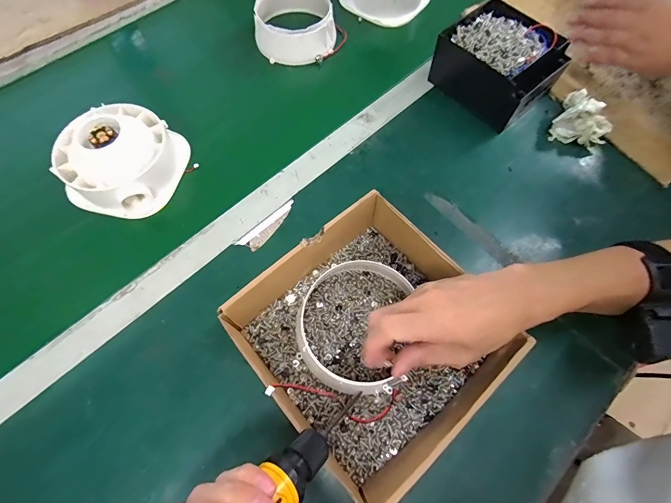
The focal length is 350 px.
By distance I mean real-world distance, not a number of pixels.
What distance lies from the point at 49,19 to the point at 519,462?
0.873 meters

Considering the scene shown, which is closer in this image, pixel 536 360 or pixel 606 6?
pixel 536 360

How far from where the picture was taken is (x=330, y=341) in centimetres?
35.7

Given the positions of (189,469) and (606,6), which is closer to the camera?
(189,469)

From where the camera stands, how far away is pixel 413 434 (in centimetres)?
32.3

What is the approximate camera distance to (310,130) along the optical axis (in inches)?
33.02

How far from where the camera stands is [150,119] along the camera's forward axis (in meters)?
0.445

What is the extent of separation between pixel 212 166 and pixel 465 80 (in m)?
0.610

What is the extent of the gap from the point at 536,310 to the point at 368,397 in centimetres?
17.1

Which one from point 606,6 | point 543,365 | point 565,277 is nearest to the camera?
point 565,277

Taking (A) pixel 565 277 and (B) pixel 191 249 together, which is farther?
(B) pixel 191 249

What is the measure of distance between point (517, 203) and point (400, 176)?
0.491ft

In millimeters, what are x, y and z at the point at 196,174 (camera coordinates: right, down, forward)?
(-341, -189, 856)

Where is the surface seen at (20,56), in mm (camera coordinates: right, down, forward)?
(-473, -294, 523)

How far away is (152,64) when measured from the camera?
0.713m

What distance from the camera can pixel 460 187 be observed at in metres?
0.440

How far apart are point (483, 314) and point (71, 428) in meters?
0.391

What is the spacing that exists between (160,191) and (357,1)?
45.5 centimetres

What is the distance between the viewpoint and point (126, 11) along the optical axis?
56.6cm

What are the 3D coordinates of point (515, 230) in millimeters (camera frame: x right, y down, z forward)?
(217, -25, 419)

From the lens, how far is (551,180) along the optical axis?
1.487 ft

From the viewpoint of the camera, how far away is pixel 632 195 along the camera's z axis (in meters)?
0.448

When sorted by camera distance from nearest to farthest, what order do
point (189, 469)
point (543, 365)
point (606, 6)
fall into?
1. point (189, 469)
2. point (543, 365)
3. point (606, 6)
